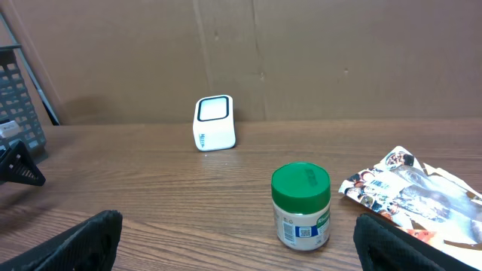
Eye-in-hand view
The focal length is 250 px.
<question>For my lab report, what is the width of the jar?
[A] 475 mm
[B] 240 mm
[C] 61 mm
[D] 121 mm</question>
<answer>[C]</answer>
